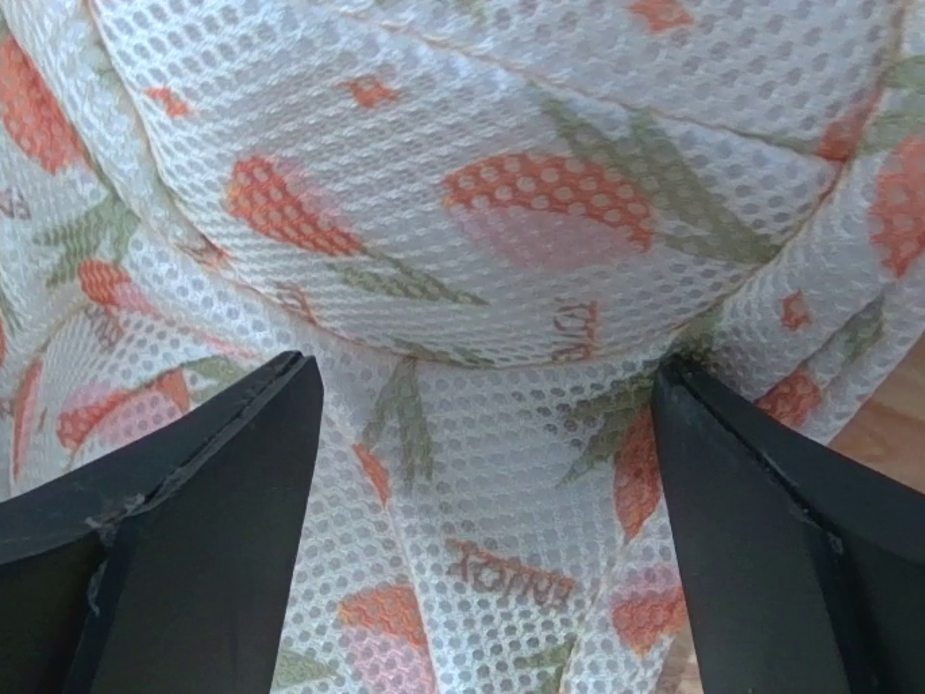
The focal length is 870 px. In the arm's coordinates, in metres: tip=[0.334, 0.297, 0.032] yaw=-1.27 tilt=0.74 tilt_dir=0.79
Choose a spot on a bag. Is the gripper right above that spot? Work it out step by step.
Bag: pixel (482, 95)
Where the gripper would land: (483, 379)
Gap right in the picture ≈ 0.009 m
Gap up in the picture ≈ 0.049 m
Picture right, in the arm's axes = (cos(yaw), sin(yaw)) = (cos(-1.27), sin(-1.27)) = (0.296, -0.955)
Picture up, in the arm's axes = (-sin(yaw), cos(yaw)) = (0.955, 0.296)
Move = gap right × picture right + gap up × picture up = 0.009 × (0.296, -0.955) + 0.049 × (0.955, 0.296) = (0.049, 0.006) m
New position = tip + move = (0.334, 0.297) + (0.049, 0.006) = (0.383, 0.303) m
Length of the move = √(0.049² + 0.006²) = 0.049 m
Lined up (within 0.02 m)? 0.049 ≥ 0.02, so no
